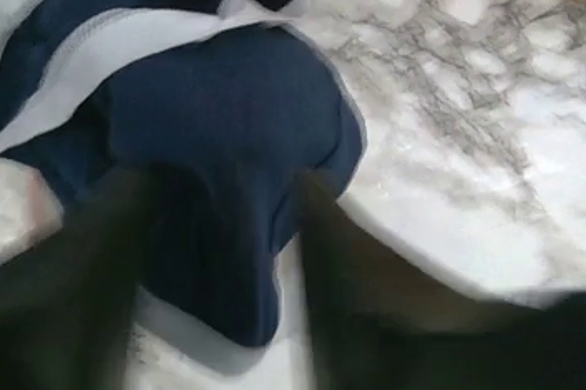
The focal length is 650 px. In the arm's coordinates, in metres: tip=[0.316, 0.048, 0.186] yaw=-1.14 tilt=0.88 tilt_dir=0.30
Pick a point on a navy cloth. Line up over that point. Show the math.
Navy cloth: pixel (236, 110)
Going straight down, the gripper lands at: (221, 183)
Offset right in the image ≈ 0.003 m
Offset up in the image ≈ 0.017 m
Image right, in the arm's axes = (cos(yaw), sin(yaw)) = (cos(-1.14), sin(-1.14)) = (0.418, -0.909)
Image up, in the arm's axes = (-sin(yaw), cos(yaw)) = (0.909, 0.418)
Move = offset right · image right + offset up · image up = 0.003 · (0.418, -0.909) + 0.017 · (0.909, 0.418) = (0.017, 0.004) m
New position = tip + move = (0.316, 0.048) + (0.017, 0.004) = (0.333, 0.052) m
Length of the move = √(0.017² + 0.004²) = 0.017 m
Already lined up (within 0.02 m)? 0.017 < 0.02, so yes
